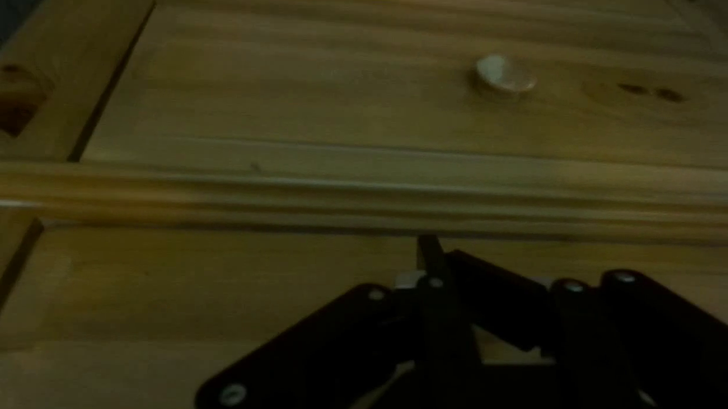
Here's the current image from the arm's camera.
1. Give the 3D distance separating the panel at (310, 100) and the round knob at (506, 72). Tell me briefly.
Roughly 15.8 centimeters.
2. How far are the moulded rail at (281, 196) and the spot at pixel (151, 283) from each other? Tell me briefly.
Close to 7.4 centimeters.
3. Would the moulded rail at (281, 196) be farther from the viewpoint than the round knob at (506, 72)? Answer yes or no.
no
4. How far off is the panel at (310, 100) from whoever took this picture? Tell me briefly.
Its depth is about 30.3 centimeters.
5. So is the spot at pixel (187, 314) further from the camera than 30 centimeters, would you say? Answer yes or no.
no
